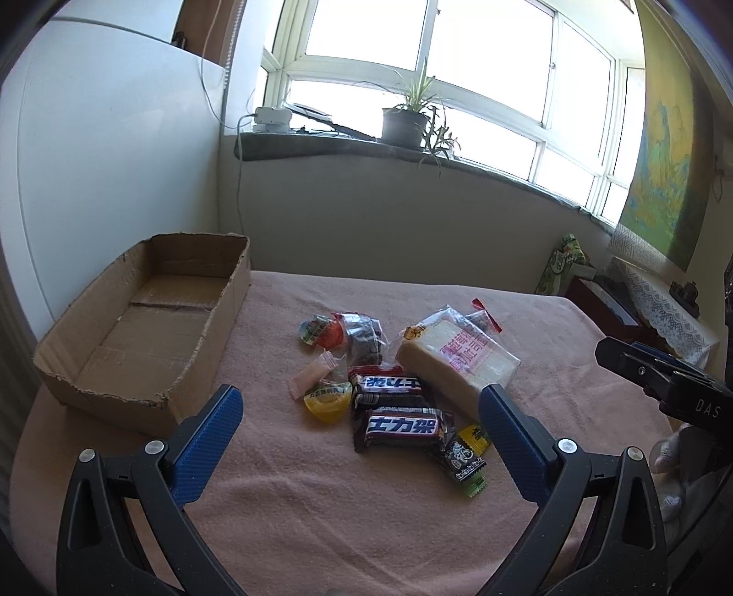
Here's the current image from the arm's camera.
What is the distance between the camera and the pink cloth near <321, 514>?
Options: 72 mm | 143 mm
143 mm
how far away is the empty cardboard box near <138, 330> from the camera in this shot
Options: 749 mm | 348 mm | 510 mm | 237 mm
237 mm
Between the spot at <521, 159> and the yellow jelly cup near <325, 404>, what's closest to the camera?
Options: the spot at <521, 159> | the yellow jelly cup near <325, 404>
the yellow jelly cup near <325, 404>
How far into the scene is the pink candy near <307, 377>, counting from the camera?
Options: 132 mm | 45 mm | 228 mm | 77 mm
228 mm
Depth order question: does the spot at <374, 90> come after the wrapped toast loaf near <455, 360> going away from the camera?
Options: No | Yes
Yes
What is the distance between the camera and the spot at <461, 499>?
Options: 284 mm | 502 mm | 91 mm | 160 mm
160 mm
